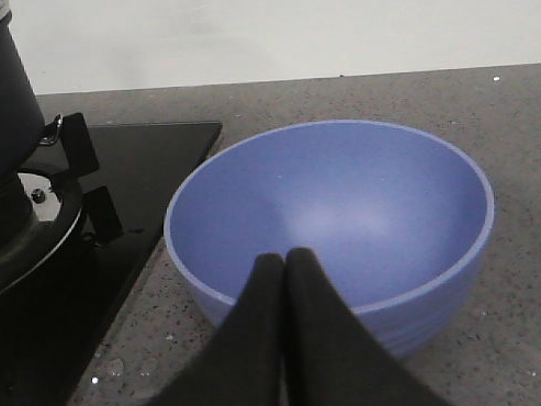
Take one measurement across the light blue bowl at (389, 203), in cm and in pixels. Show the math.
Physical span ≈ 14.2 cm
Edge pixels: (172, 200), (481, 256)
Span in the image = √((481 - 172)² + (256 - 200)²) = 314 px
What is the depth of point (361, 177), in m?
0.313
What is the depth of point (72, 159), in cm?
40.2
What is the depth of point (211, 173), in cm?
28.6
